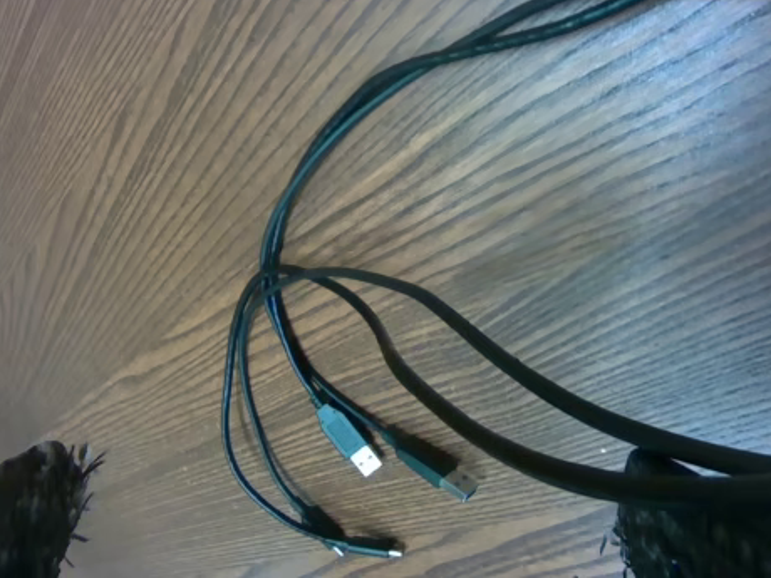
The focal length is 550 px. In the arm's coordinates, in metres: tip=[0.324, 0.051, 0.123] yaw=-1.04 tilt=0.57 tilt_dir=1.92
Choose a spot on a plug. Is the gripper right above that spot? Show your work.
Plug: at (337, 426)
Where the gripper would land: (549, 268)
Error right in the image ≈ -0.093 m
Error up in the image ≈ -0.100 m
Image right, in the arm's axes = (cos(yaw), sin(yaw)) = (cos(-1.04), sin(-1.04)) = (0.506, -0.862)
Image up, in the arm's axes = (-sin(yaw), cos(yaw)) = (0.862, 0.506)
Move = error right × image right + error up × image up = -0.093 × (0.506, -0.862) + (-0.100) × (0.862, 0.506) = (-0.133, 0.030) m
New position = tip + move = (0.324, 0.051) + (-0.133, 0.030) = (0.191, 0.081) m
Length of the move = √((-0.133)² + 0.030²) = 0.136 m
Lined up (within 0.02 m)? 0.136 ≥ 0.02, so no
